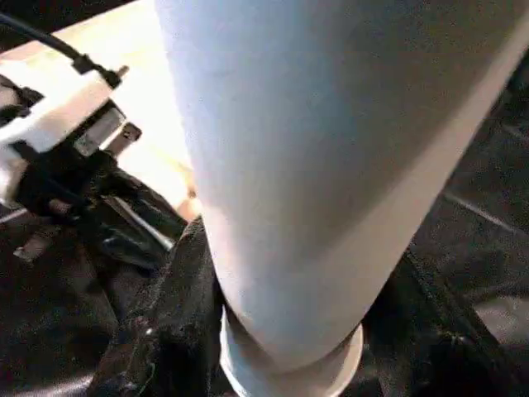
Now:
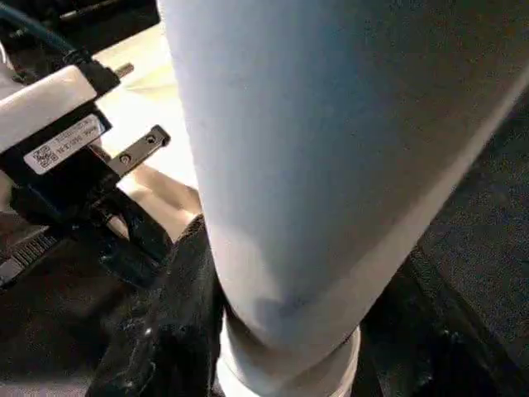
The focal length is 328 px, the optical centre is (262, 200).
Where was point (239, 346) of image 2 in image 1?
on the gripper
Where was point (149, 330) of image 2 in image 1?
on the gripper
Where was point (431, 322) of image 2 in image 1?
on the gripper
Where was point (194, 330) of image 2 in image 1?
on the gripper
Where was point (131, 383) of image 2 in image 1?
on the gripper
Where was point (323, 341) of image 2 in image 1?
on the gripper
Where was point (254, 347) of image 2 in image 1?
on the gripper
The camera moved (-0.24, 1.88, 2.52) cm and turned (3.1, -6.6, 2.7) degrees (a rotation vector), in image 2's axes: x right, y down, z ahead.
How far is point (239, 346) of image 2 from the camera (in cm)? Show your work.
Same point in image 1: it moves with the camera, so can't triangulate
Depth ≈ 9.2 cm
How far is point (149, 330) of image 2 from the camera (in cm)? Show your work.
Same point in image 1: it moves with the camera, so can't triangulate
Depth ≈ 6.2 cm
